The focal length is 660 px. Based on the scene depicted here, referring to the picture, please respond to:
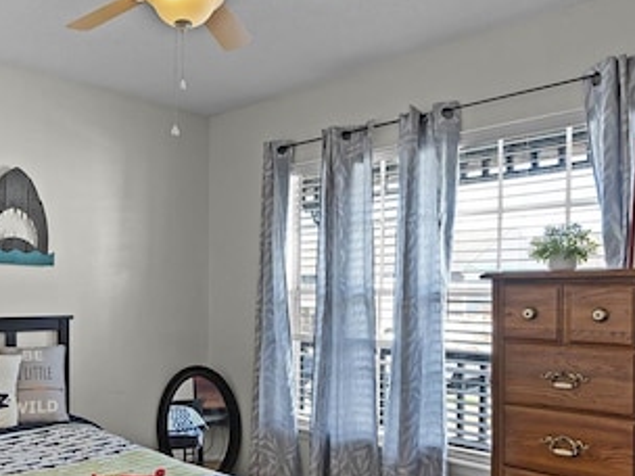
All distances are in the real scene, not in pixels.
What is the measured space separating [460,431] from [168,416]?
1839 millimetres

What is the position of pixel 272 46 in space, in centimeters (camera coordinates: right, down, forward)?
(-25, -96, 344)

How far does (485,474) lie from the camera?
3298 mm

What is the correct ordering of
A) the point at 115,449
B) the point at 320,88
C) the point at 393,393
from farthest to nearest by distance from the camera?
1. the point at 320,88
2. the point at 393,393
3. the point at 115,449

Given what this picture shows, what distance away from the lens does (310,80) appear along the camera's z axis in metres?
4.00

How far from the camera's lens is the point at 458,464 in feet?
11.1

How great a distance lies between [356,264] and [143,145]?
160 centimetres

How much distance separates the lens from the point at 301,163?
4170 mm

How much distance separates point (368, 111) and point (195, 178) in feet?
4.44

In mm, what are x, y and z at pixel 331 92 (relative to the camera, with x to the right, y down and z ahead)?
(52, -848, 4038)

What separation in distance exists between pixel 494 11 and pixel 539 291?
53.4 inches

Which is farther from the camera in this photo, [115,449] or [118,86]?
[118,86]

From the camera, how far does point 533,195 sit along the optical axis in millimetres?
3339

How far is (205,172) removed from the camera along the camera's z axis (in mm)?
4647

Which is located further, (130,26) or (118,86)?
(118,86)

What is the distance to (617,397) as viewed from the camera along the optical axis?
2405 mm

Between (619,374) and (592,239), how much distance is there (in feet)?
2.74

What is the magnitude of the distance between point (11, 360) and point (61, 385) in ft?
1.08

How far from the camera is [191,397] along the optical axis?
14.1 ft

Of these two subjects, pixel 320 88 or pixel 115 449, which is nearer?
pixel 115 449

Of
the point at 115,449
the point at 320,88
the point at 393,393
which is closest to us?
the point at 115,449

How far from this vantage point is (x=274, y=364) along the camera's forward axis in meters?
4.08

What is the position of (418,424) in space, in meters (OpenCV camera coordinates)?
(0.49, 0.94, 3.39)
